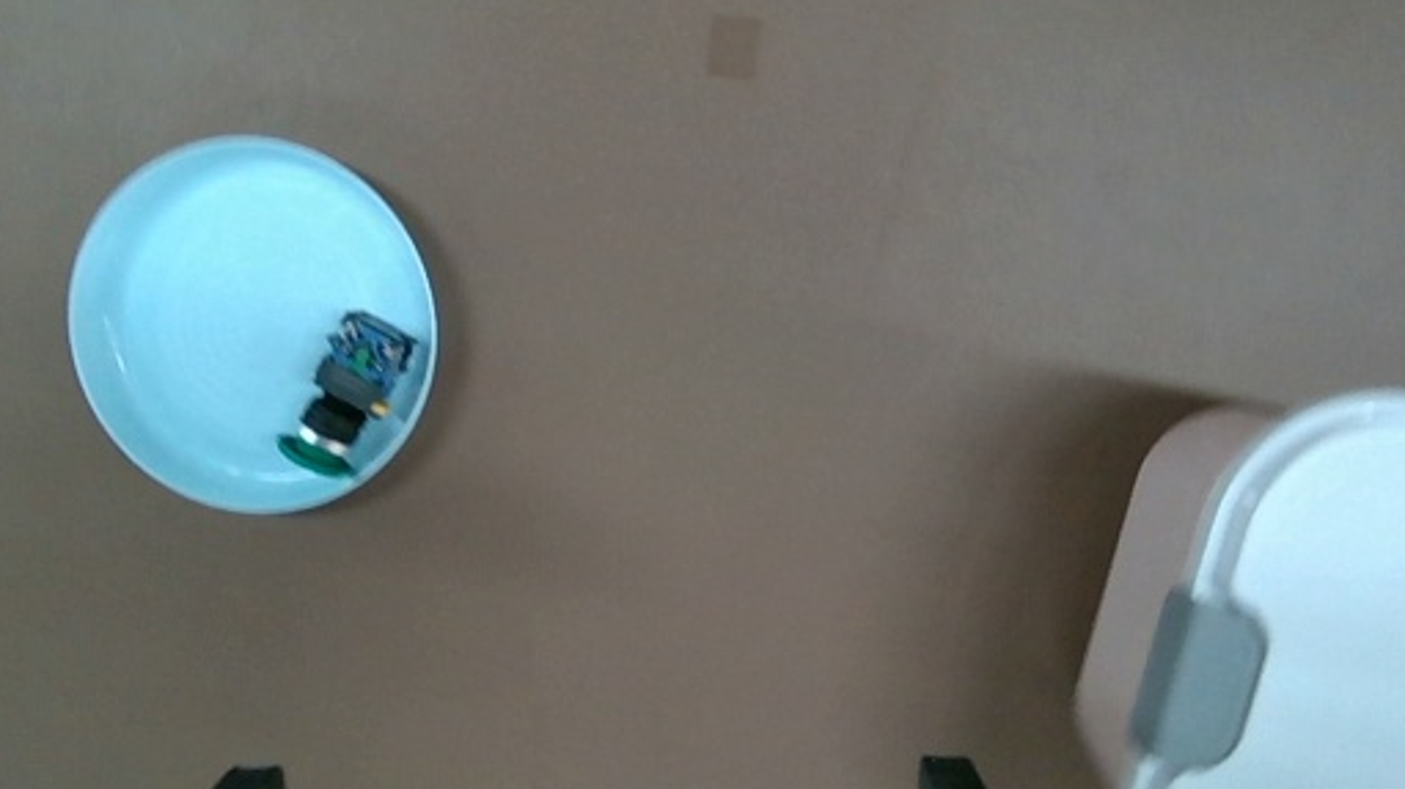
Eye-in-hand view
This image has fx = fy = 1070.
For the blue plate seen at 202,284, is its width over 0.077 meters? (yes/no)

Yes.

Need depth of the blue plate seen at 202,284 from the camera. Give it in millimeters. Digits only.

538

